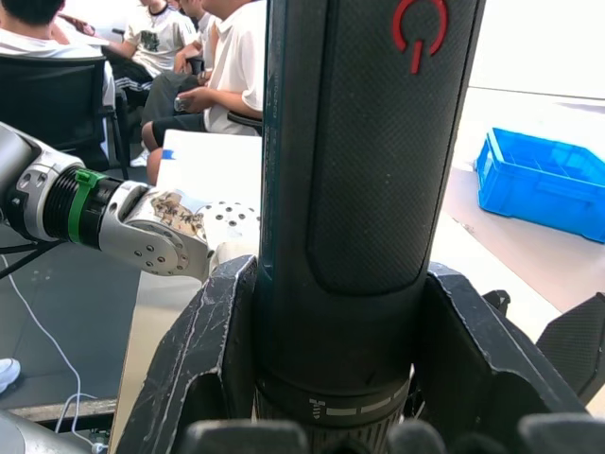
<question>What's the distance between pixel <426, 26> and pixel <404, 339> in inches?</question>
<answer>2.2 in.</answer>
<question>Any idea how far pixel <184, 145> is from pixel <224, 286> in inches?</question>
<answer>24.0 in.</answer>
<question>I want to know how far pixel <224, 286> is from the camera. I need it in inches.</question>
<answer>3.0 in.</answer>
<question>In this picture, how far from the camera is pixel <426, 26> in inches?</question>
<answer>2.2 in.</answer>
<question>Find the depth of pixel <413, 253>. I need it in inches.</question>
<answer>2.7 in.</answer>
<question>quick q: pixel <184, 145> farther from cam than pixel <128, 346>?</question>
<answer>Yes.</answer>
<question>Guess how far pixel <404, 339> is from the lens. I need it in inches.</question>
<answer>3.0 in.</answer>
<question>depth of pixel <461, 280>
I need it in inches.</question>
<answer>3.0 in.</answer>
